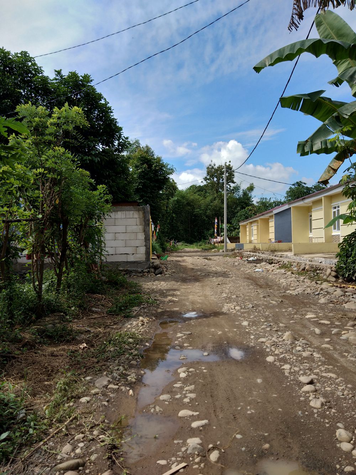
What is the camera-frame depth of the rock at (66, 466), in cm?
173.0
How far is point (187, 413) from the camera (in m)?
2.285
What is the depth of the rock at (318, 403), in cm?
232.6
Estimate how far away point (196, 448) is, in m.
1.879
